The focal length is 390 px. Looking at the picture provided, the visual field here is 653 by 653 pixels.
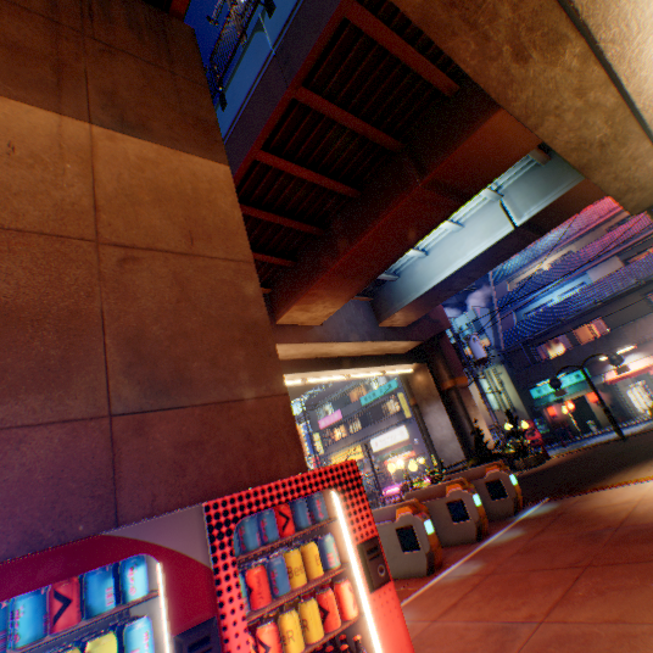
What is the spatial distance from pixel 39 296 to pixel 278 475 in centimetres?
229

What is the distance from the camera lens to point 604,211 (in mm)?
28382

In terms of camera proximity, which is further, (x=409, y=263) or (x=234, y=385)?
(x=409, y=263)

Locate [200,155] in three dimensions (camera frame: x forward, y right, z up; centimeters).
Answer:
(467, -152, 208)

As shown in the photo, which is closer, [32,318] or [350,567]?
[350,567]

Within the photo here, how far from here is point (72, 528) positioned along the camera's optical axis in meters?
2.47

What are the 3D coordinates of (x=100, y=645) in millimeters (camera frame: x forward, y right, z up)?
(1793, -962, -1355)

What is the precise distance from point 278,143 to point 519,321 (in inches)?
1145

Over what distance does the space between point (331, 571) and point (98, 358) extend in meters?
2.20

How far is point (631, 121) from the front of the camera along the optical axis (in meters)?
7.95

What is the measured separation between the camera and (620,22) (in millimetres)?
4920

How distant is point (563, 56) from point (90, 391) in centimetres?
795

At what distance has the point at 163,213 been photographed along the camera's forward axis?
3943 millimetres

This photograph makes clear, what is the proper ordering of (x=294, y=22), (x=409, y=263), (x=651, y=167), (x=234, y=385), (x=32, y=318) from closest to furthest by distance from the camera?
(x=32, y=318), (x=234, y=385), (x=294, y=22), (x=651, y=167), (x=409, y=263)

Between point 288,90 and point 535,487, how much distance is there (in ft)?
42.1

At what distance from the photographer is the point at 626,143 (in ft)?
28.4

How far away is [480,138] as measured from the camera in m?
8.35

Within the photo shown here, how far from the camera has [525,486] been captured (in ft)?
42.1

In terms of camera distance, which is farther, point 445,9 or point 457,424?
point 457,424

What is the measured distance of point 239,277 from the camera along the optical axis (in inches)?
163

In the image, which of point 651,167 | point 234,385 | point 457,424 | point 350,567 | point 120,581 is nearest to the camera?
point 120,581

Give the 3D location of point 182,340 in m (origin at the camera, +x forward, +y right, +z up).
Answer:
(3.43, -1.24, -0.11)

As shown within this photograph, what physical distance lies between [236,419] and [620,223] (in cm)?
3588
